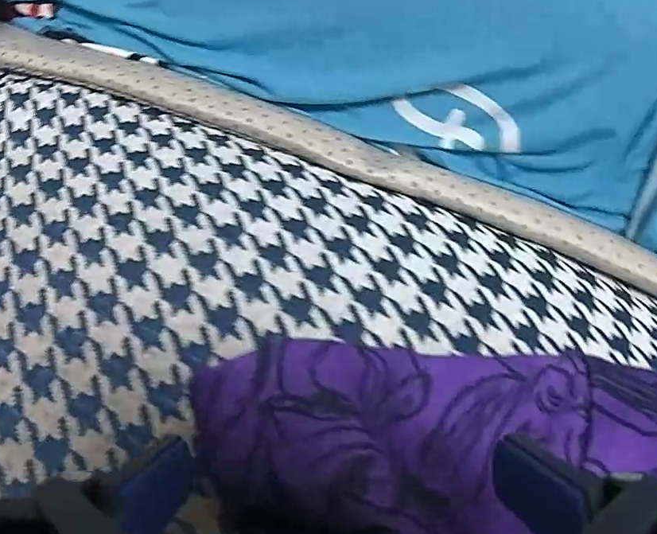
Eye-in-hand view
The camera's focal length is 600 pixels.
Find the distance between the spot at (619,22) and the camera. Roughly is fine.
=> I'd say 28 cm.
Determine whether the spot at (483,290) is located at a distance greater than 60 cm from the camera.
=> No
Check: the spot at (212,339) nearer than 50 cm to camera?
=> Yes
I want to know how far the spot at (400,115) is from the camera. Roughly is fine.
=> Around 34 cm.
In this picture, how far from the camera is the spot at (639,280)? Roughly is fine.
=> It's roughly 30 cm from the lens.
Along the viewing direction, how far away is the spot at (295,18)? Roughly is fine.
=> Looks like 33 cm.
